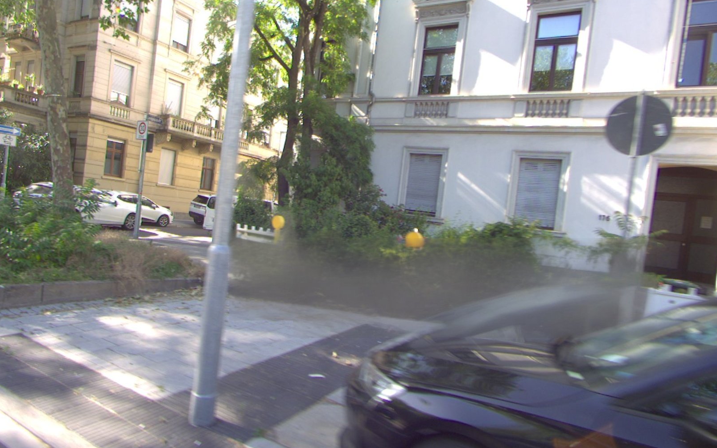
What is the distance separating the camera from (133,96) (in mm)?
23659

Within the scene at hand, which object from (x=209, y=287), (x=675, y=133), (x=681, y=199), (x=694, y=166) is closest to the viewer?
(x=675, y=133)

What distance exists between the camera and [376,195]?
11863mm

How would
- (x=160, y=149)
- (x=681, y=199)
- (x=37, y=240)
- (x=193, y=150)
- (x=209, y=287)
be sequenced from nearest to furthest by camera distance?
(x=37, y=240)
(x=209, y=287)
(x=681, y=199)
(x=160, y=149)
(x=193, y=150)

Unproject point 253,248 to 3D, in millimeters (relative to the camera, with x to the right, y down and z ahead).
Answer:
(-1763, 400, 7305)

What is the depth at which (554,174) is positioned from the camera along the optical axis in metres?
11.9

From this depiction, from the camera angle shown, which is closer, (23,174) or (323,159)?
(323,159)

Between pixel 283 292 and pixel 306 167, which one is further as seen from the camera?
pixel 306 167

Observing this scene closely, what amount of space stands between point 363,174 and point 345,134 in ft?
5.04

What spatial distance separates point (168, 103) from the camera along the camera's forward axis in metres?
25.4

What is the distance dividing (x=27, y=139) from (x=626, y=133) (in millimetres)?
24279

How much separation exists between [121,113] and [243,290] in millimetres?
20437

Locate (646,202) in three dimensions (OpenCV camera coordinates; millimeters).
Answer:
(6825, -487, 10825)

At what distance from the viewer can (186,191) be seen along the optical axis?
26.8m

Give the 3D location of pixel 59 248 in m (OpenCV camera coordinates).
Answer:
(-4.11, 0.32, 5.83)

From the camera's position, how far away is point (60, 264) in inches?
230

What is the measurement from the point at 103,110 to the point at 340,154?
1624 centimetres

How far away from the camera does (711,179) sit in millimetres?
12632

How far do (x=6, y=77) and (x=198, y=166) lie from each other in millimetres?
12326

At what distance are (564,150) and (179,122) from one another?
67.9 ft

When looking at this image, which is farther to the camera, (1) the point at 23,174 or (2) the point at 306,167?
(1) the point at 23,174

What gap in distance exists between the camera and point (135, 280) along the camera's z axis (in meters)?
6.27

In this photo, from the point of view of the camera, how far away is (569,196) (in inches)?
457
